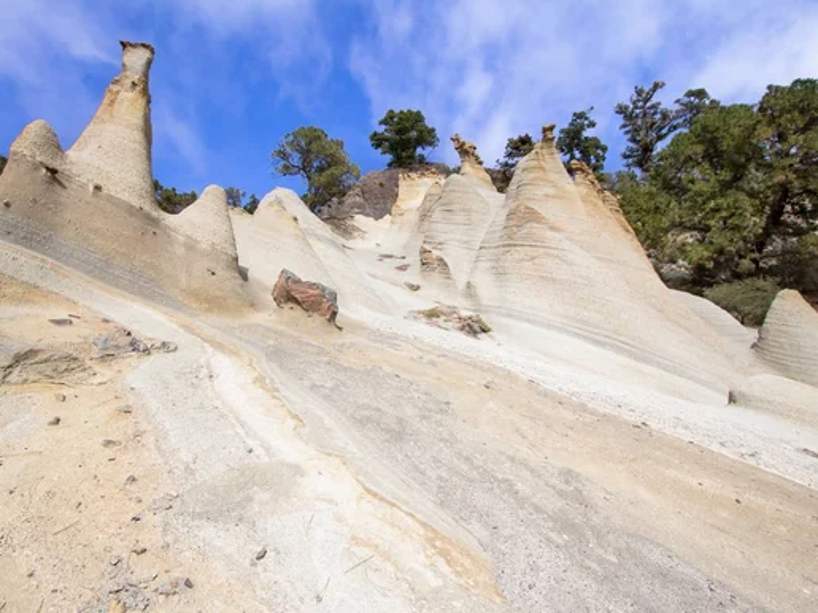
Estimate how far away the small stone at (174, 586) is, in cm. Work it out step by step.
Edge pixels: (156, 592), (190, 579)
True size ≈ 17.4 cm
Apparent size = √((190 − 156)² + (592 − 579)²) = 36 px
Focal length ≈ 420 px
Depth = focal length × true size ÷ apparent size = 420 × 17.4 ÷ 36 = 203.0 cm
